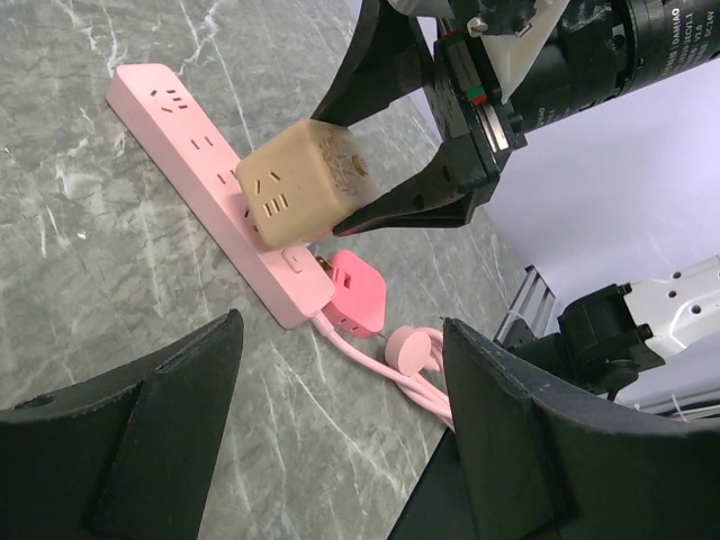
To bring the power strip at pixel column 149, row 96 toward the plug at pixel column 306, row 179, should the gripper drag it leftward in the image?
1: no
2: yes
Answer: 1: no
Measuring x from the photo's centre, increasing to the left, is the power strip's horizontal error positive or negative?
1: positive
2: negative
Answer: 1: positive
